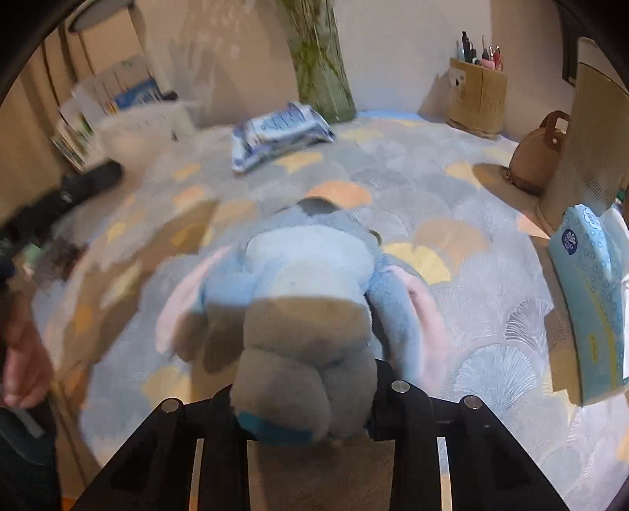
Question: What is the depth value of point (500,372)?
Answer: Depth: 99 millimetres.

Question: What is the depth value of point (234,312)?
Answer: Depth: 101 millimetres.

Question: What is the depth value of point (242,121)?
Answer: Depth: 427 millimetres.

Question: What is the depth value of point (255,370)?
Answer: Depth: 71 millimetres.

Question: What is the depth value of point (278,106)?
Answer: Depth: 383 millimetres.

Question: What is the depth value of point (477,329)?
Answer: Depth: 116 millimetres.

